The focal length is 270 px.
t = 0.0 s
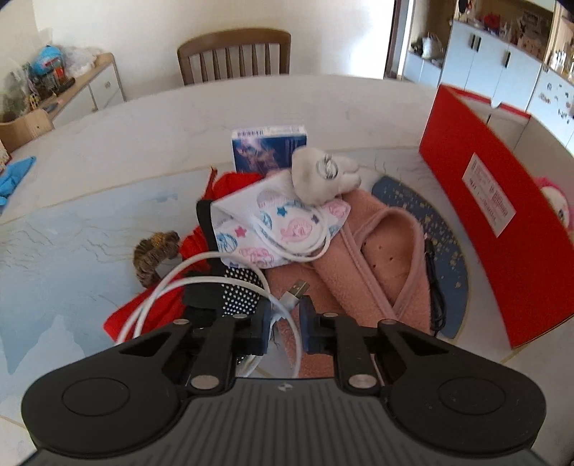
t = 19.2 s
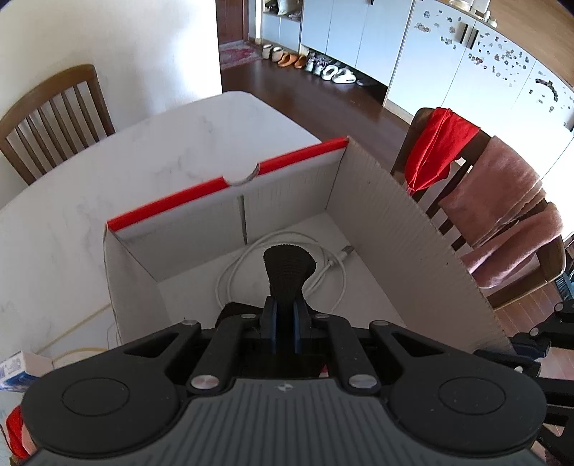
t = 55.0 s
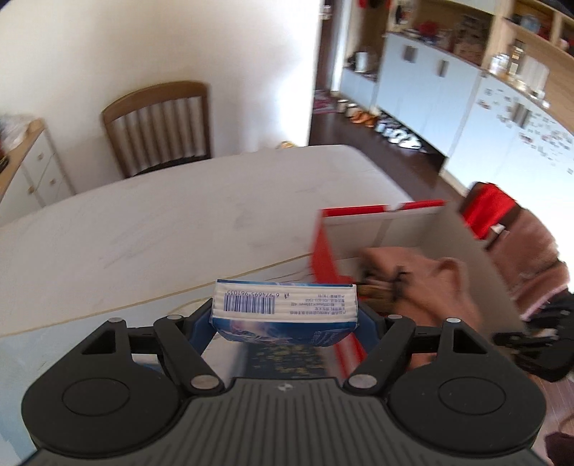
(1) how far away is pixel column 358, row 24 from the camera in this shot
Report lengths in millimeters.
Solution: 2149 millimetres
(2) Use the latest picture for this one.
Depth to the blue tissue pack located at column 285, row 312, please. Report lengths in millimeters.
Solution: 116 millimetres
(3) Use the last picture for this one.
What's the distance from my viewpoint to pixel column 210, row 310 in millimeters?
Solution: 120 millimetres
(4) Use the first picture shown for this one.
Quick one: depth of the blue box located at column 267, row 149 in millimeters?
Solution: 255 millimetres
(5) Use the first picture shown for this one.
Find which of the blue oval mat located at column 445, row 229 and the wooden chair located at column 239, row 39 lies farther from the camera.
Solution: the wooden chair
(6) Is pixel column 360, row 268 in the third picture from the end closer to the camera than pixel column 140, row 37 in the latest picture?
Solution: yes
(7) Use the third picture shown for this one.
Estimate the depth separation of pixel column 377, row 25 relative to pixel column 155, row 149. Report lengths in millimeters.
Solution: 1036 millimetres
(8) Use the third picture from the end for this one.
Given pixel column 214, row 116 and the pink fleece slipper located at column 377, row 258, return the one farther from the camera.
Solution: pixel column 214, row 116
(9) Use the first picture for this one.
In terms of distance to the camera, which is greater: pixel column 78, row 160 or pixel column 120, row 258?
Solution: pixel column 78, row 160
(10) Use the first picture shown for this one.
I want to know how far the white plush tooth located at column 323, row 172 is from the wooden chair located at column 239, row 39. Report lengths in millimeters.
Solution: 985 millimetres
